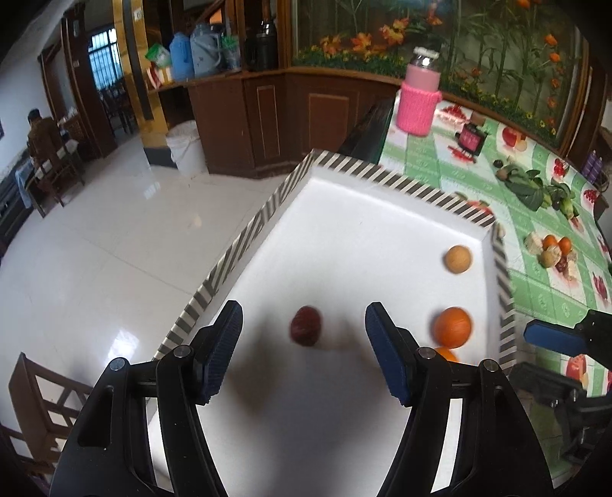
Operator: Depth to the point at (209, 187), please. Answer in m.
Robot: 1.520
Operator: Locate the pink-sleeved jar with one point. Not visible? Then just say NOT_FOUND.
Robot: (419, 101)
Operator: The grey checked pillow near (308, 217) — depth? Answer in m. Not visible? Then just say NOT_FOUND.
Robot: NOT_FOUND
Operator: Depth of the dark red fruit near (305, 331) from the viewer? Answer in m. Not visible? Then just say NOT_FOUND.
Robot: 0.142
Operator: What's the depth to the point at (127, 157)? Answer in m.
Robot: 2.024
